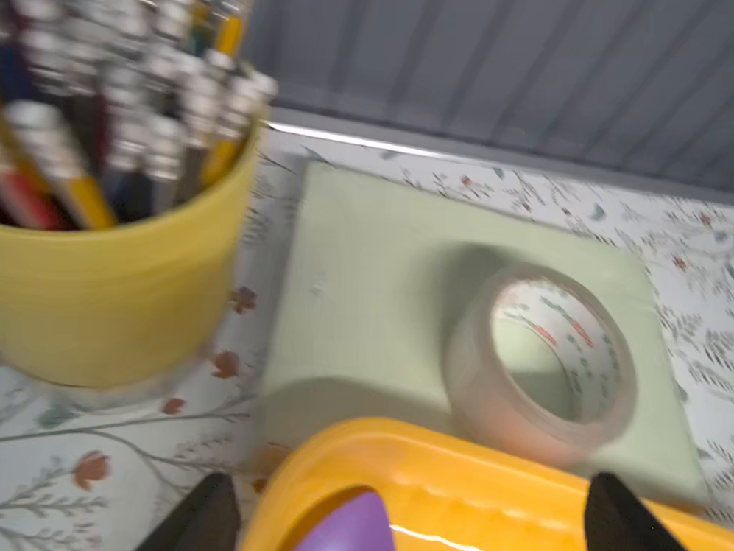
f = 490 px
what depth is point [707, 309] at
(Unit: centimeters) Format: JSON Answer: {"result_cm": 43.9}
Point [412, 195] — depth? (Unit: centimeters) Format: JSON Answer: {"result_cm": 33.9}
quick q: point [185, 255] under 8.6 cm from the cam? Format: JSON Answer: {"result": false}
